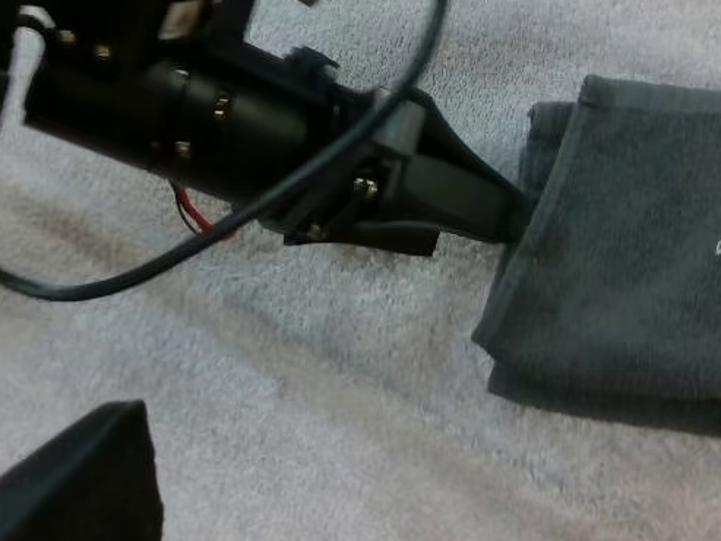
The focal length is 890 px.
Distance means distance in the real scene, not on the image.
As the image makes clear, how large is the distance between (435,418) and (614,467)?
8.4 cm

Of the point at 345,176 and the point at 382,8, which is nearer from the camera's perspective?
the point at 345,176

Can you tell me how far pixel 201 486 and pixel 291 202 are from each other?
0.184 meters

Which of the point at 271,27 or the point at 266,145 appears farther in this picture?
the point at 271,27

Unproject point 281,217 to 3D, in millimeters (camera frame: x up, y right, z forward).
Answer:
(20, -29, 332)

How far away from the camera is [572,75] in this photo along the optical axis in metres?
0.454

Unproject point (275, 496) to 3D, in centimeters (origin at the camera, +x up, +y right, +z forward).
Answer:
(-10.7, -4.0, 42.7)

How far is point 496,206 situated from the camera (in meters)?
0.369

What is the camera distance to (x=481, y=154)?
455 mm

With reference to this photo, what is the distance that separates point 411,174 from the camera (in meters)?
0.334

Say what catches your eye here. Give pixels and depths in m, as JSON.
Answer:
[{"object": "folded towel", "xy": [692, 294], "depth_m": 0.369}]

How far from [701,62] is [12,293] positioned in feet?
1.311

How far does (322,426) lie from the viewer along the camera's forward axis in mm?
432

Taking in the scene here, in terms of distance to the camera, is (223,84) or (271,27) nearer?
(223,84)

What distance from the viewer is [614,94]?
42.1 cm

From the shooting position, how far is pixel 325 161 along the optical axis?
0.311 meters

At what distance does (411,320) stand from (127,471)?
341mm

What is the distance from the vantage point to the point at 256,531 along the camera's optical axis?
42.3 centimetres
